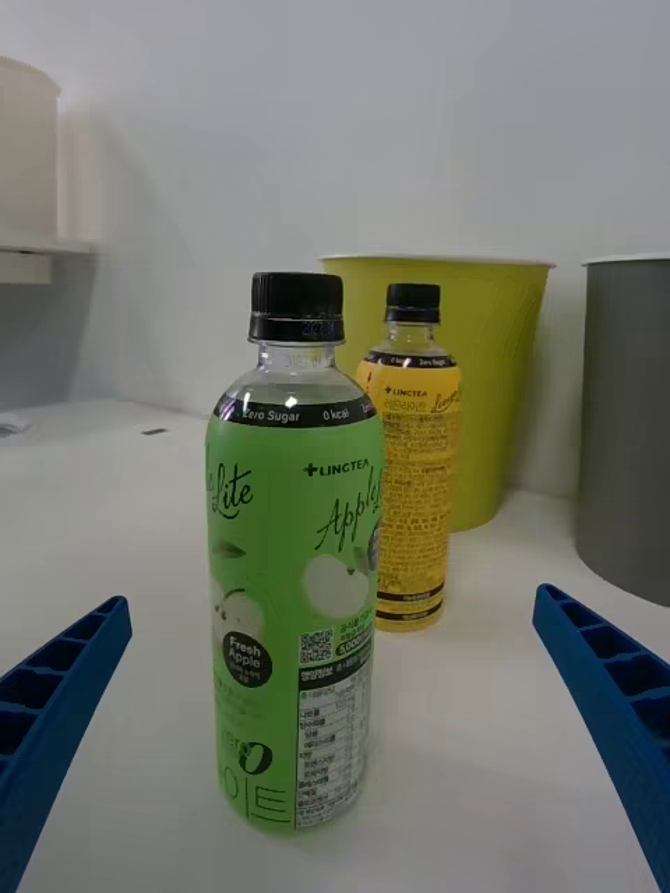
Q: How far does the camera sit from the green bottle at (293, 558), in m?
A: 0.18 meters
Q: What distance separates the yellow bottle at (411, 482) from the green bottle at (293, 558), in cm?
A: 15 centimeters
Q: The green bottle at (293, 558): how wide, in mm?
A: 59 millimeters
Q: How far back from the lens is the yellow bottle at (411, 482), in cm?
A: 31 centimeters
